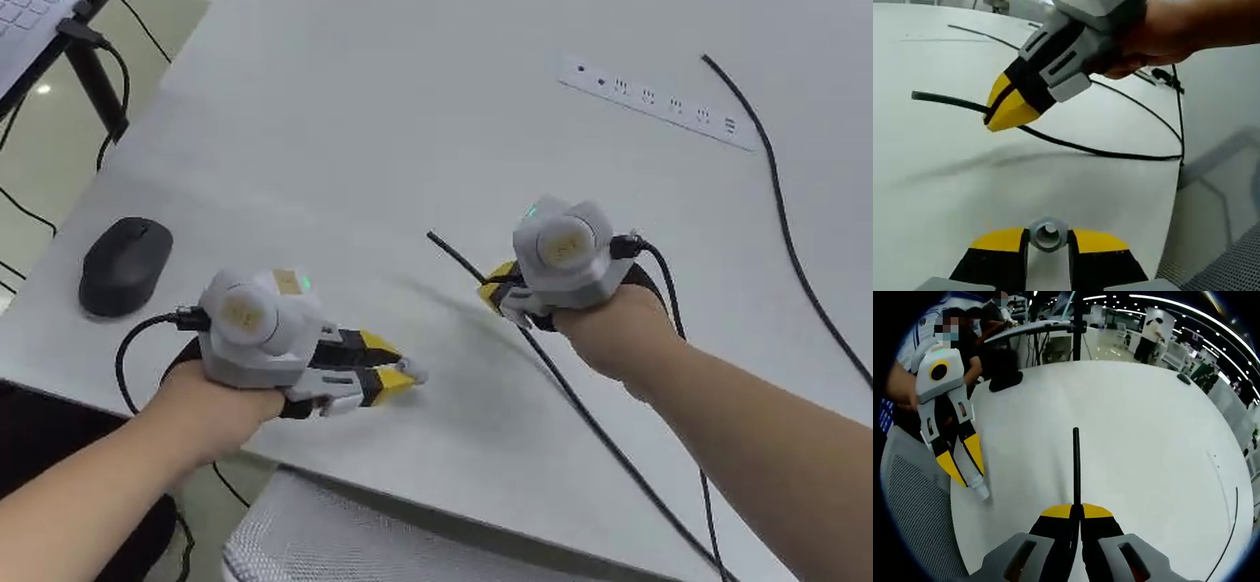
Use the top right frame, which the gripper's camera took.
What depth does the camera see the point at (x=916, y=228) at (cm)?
12.6 centimeters

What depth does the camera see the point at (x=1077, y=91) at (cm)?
18.0 centimeters

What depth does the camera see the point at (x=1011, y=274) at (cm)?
6.9 centimeters

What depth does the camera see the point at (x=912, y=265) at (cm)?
10.4 centimeters

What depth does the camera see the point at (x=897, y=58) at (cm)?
29.2 centimeters

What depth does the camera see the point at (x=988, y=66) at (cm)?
41.3 centimeters

